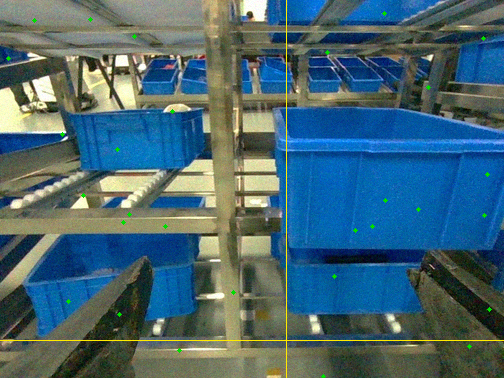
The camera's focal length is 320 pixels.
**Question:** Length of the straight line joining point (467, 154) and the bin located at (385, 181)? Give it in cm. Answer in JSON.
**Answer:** {"result_cm": 10.7}

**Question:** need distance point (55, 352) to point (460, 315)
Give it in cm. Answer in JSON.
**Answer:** {"result_cm": 9.4}

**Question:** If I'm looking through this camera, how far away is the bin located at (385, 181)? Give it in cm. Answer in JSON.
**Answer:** {"result_cm": 43.5}

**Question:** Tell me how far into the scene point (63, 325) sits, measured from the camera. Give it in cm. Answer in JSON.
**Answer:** {"result_cm": 7.0}

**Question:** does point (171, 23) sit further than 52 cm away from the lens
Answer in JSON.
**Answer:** {"result": true}

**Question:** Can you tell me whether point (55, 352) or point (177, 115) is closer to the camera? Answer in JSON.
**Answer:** {"result": "point (55, 352)"}

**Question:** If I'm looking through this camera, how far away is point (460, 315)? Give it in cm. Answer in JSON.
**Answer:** {"result_cm": 8.2}

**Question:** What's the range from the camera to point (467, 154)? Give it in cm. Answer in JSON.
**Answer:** {"result_cm": 41.7}

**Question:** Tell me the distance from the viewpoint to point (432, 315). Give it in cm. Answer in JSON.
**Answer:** {"result_cm": 9.5}

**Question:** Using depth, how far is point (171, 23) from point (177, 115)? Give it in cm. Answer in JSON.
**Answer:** {"result_cm": 25.7}

